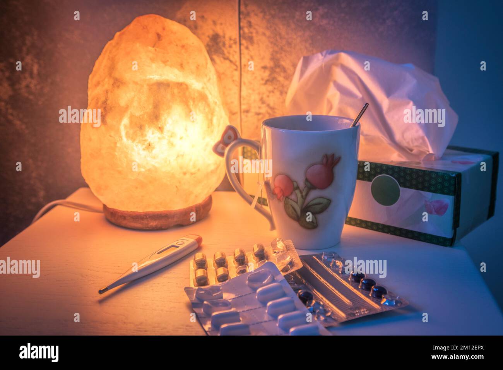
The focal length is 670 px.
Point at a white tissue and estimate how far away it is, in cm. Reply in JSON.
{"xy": [382, 98], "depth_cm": 61.1}
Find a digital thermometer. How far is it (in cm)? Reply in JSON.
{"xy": [158, 260], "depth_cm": 53.5}
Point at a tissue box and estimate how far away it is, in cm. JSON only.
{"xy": [427, 196], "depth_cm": 56.1}
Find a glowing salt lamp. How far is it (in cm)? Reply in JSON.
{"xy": [153, 127], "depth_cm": 57.5}
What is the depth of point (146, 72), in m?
0.578
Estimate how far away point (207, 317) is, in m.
0.471
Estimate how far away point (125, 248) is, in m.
0.576
